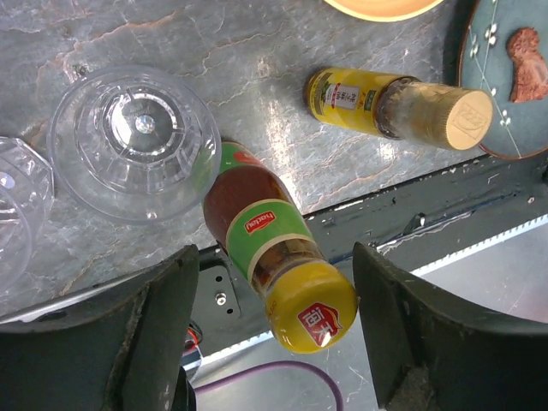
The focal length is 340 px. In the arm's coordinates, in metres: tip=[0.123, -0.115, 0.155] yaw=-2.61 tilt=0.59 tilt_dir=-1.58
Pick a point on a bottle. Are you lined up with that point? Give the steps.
Bottle: pixel (253, 218)
Going straight down, the gripper lands at: (273, 250)
Offset right in the image ≈ -0.006 m
Offset up in the image ≈ 0.013 m
Image right, in the arm's axes = (cos(yaw), sin(yaw)) = (cos(-2.61), sin(-2.61)) = (-0.862, -0.507)
Image up, in the arm's axes = (-sin(yaw), cos(yaw)) = (0.507, -0.862)
Move = offset right · image right + offset up · image up = -0.006 · (-0.862, -0.507) + 0.013 · (0.507, -0.862) = (0.012, -0.008) m
Target = tip + move = (0.123, -0.115) + (0.012, -0.008) = (0.135, -0.123) m
Distance to move = √(0.012² + (-0.008)²) = 0.014 m
Lined up (within 0.02 m)? 0.014 < 0.02, so yes
